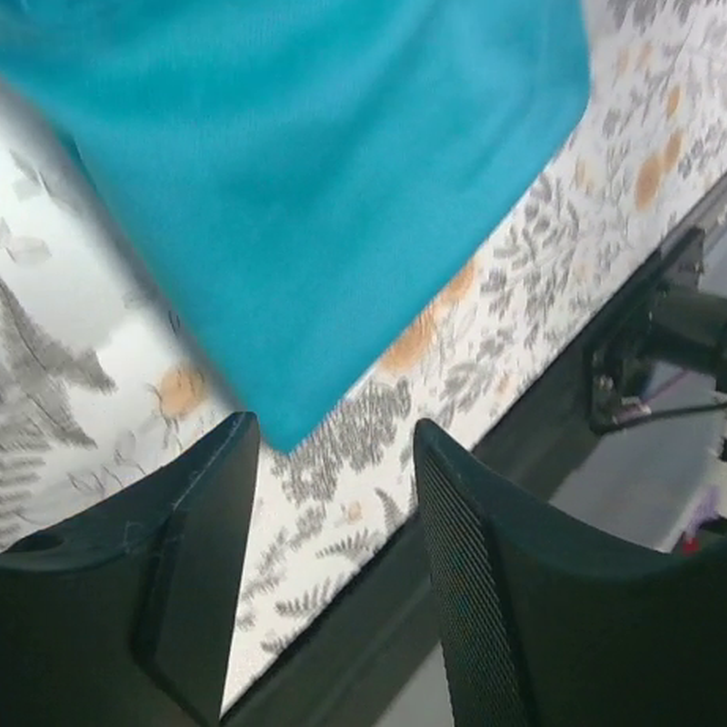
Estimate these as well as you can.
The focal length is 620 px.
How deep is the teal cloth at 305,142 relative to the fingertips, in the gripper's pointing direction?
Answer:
9.3 centimetres.
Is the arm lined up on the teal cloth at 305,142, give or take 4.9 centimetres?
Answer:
Yes.
